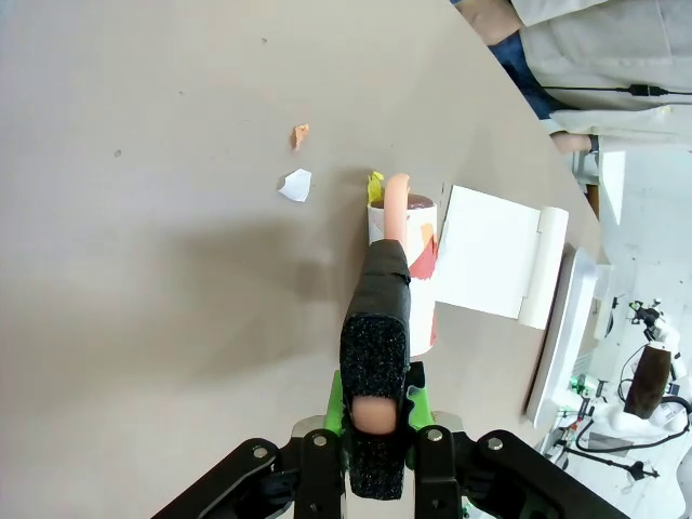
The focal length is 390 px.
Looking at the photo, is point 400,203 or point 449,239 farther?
point 449,239

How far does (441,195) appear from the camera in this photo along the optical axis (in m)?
0.320

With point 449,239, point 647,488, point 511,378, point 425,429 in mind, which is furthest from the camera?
point 647,488

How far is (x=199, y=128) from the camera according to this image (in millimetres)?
171

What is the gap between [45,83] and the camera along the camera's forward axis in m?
0.116

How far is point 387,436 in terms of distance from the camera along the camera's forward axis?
0.366ft

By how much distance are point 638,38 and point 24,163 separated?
625mm

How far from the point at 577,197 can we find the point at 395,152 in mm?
587

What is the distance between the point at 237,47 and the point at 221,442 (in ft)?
0.725

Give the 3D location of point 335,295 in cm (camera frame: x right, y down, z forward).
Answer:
(-0.7, 2.0, 25.4)

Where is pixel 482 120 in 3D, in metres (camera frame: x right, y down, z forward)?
(0.135, -0.143, 0.355)

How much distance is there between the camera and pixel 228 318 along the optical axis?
202mm

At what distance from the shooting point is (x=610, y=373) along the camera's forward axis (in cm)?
263.7

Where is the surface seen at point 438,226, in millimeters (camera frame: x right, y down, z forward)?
(78, -33, 325)

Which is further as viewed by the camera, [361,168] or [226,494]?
[361,168]

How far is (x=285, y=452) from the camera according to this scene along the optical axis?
0.098 meters

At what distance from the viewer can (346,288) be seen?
0.855 feet

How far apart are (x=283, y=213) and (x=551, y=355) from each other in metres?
0.603

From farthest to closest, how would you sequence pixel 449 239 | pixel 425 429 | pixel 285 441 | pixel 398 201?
pixel 449 239 → pixel 285 441 → pixel 398 201 → pixel 425 429

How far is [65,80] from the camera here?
122mm

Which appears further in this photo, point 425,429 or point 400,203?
point 400,203

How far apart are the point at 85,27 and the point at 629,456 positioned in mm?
2951

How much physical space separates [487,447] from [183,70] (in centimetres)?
19.3
